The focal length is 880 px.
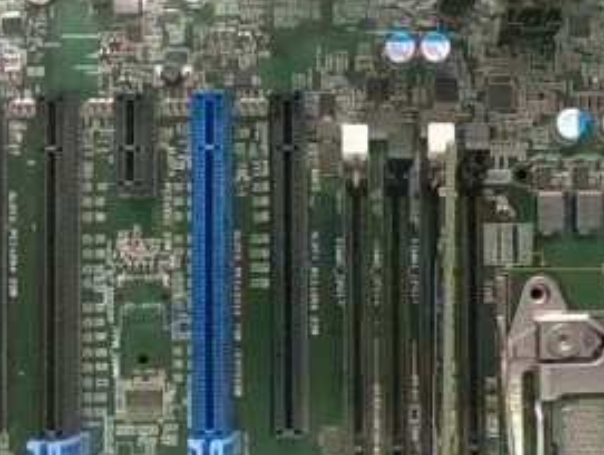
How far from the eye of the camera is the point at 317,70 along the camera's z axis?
244 millimetres

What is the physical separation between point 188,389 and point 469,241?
86 millimetres

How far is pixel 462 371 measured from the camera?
23.1cm

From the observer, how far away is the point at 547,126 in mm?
237

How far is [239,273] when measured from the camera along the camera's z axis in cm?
24.1

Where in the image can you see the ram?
(449, 402)

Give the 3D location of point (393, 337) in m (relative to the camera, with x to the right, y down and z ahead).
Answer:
(0.025, 0.030, 0.234)

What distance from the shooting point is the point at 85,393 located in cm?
24.3

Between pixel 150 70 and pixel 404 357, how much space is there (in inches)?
4.12

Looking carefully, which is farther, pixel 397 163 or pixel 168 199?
pixel 168 199

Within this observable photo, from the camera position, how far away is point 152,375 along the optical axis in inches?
9.50

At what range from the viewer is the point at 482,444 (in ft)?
0.755

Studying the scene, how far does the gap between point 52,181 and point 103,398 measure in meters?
0.060

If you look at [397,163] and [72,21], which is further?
[72,21]

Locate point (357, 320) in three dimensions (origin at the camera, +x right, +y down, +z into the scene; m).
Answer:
(0.015, 0.025, 0.235)

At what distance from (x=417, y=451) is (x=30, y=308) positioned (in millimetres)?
112

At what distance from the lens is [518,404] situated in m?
0.230
